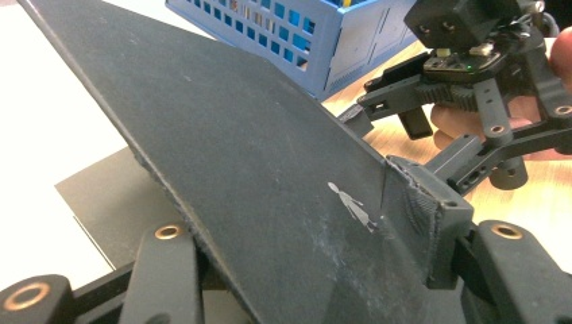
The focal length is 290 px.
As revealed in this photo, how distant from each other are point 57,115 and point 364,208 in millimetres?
249

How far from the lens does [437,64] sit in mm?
182

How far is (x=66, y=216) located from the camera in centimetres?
17.8

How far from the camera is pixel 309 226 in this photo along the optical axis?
0.273 feet

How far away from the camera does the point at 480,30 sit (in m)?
0.15

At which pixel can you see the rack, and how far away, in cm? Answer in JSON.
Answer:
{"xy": [323, 41], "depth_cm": 24.5}

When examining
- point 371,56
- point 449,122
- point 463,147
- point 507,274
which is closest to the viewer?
point 507,274

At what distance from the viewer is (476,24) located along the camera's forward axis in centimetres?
15.3

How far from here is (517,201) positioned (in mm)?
245

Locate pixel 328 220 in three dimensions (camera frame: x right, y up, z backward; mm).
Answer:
(13, -18, -90)

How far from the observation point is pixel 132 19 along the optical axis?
0.375 feet

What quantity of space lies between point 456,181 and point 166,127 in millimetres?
122

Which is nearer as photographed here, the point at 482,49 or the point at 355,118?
the point at 482,49

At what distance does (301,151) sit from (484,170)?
0.286 ft

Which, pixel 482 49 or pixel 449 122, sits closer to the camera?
pixel 482 49

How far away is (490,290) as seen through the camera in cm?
5.6

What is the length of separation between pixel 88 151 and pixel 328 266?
210 mm

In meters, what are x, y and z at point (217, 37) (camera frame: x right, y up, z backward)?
(-0.081, 0.147, -0.343)
